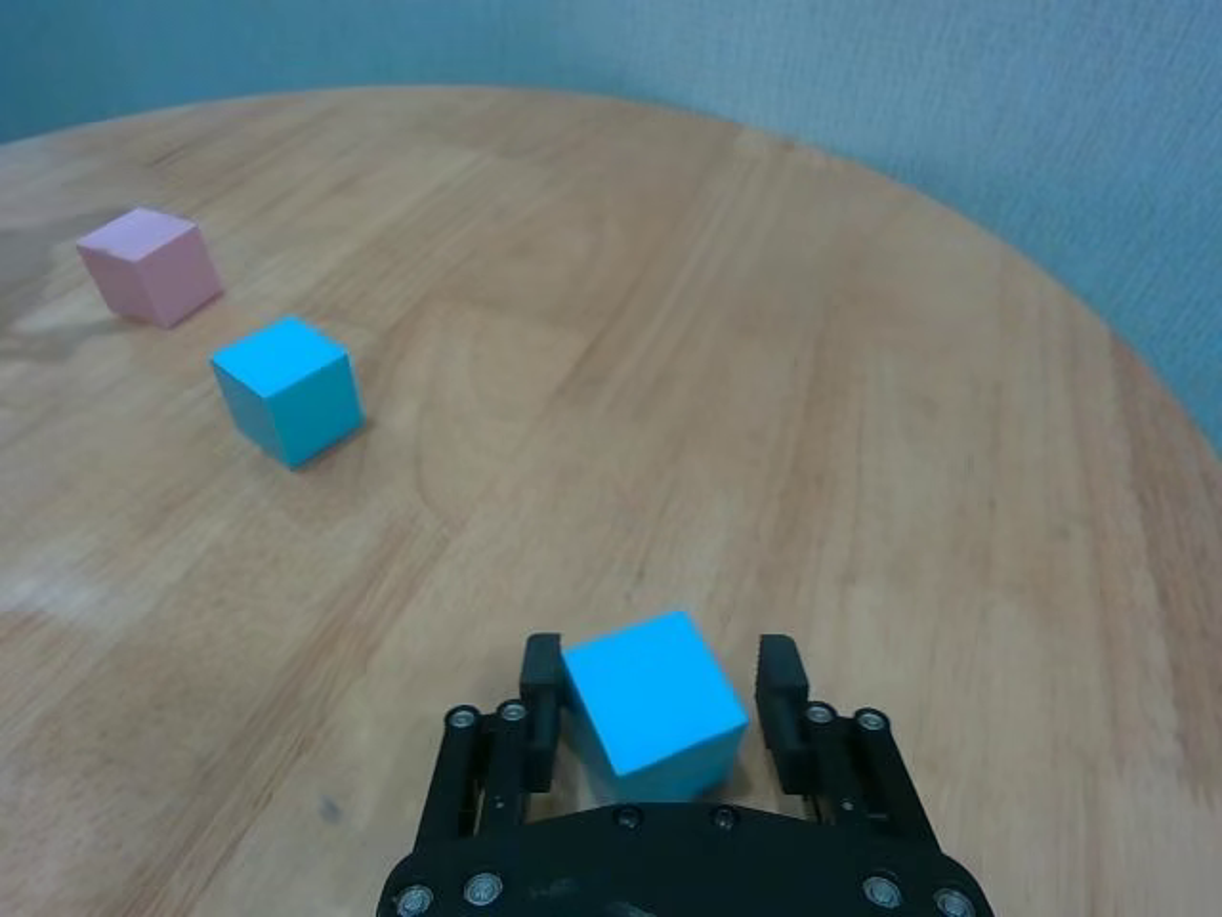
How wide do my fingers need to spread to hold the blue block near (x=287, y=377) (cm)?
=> 4.2 cm
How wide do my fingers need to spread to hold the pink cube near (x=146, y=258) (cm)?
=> 4.3 cm
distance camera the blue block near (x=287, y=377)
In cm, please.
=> 22.4 cm
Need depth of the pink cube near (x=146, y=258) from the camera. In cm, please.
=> 27.0 cm
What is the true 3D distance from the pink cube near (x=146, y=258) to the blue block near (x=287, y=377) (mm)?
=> 98 mm
